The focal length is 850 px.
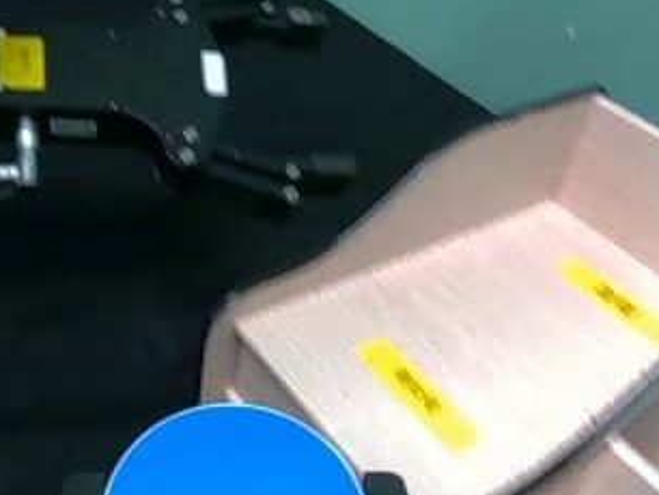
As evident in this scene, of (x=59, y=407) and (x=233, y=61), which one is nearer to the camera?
(x=59, y=407)

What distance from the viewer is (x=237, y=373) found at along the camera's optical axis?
32.2 centimetres

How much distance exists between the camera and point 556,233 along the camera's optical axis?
0.382 m

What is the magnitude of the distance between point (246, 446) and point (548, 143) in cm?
24.8

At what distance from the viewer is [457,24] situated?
25.54 inches

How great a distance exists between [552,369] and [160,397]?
168mm

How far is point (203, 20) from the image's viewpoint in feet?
1.143

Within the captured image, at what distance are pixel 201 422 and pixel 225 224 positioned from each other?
1.093ft

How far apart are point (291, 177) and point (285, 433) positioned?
17.9cm

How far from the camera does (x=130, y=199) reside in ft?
1.603

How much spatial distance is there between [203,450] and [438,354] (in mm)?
170

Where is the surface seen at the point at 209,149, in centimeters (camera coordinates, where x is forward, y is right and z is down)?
(31.8, -4.6, -3.7)

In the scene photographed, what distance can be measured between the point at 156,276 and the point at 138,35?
0.148m

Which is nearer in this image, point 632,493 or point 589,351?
point 632,493

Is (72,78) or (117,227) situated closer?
(72,78)

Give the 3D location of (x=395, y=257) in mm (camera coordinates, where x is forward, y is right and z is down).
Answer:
(347, 25, 4)

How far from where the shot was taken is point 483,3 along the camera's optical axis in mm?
624

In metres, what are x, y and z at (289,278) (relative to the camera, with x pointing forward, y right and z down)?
(0.312, -0.015, 0.011)

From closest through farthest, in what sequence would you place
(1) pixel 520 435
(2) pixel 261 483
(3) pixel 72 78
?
(2) pixel 261 483 < (1) pixel 520 435 < (3) pixel 72 78

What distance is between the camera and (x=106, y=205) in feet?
1.572

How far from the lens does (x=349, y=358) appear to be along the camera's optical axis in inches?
11.94

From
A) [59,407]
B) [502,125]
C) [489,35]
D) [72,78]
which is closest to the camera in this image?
[72,78]

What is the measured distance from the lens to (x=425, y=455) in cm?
27.7
